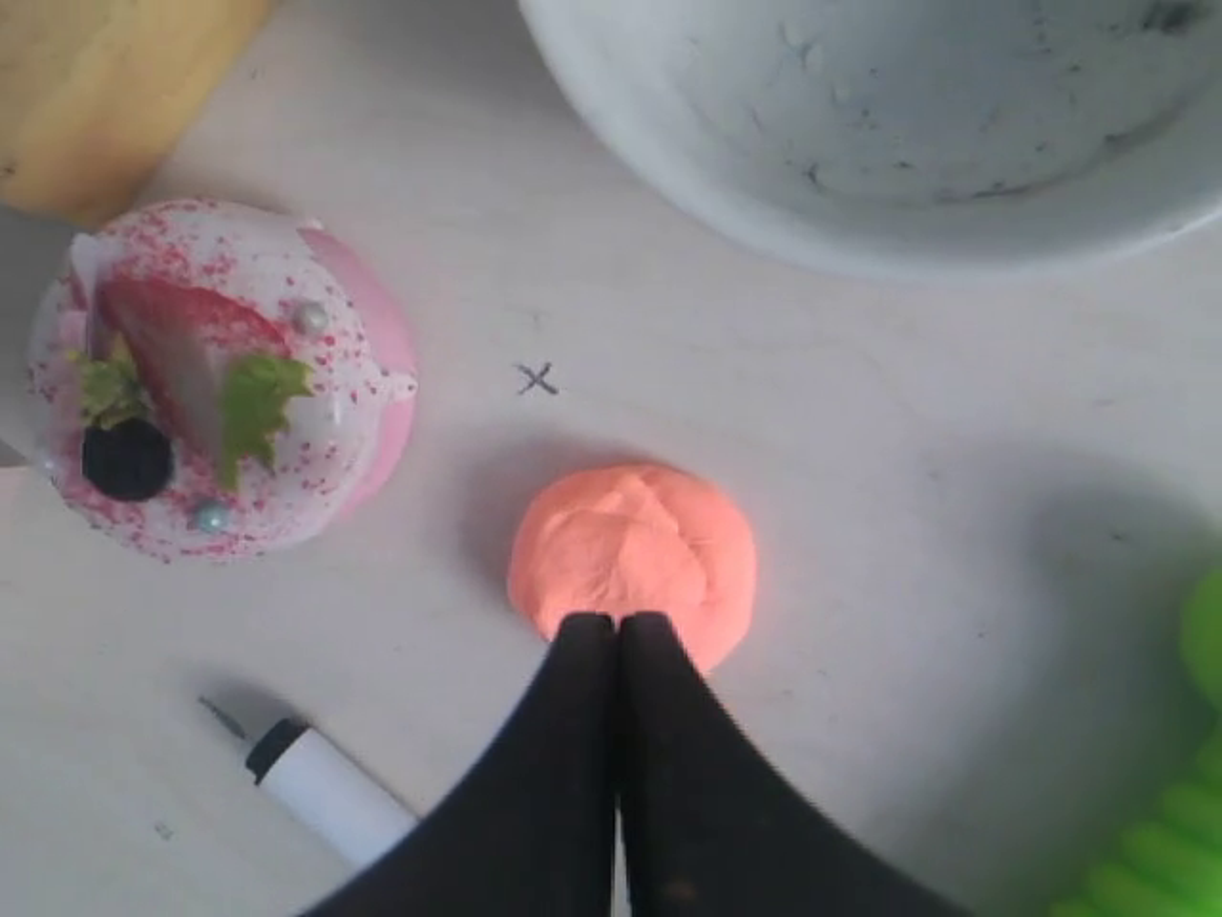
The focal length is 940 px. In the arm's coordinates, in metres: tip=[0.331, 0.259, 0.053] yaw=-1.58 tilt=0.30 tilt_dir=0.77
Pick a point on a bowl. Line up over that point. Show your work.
Bowl: at (875, 138)
Spot straight below the gripper: (672, 567)
Gap right in the image ≈ 0.032 m
Gap up in the image ≈ 0.077 m
Image right, in the arm's axes = (cos(yaw), sin(yaw)) = (cos(-1.58), sin(-1.58)) = (-0.009, -1.000)
Image up, in the arm's axes = (-sin(yaw), cos(yaw)) = (1.000, -0.009)
Move = gap right × image right + gap up × image up = 0.032 × (-0.009, -1.000) + 0.077 × (1.000, -0.009) = (0.077, -0.033) m
Goal = tip + move = (0.331, 0.259) + (0.077, -0.033) = (0.408, 0.226) m
Length of the move = √(0.077² + (-0.033)²) = 0.084 m
Lined up already (within 0.02 m)? 0.084 ≥ 0.02, so no
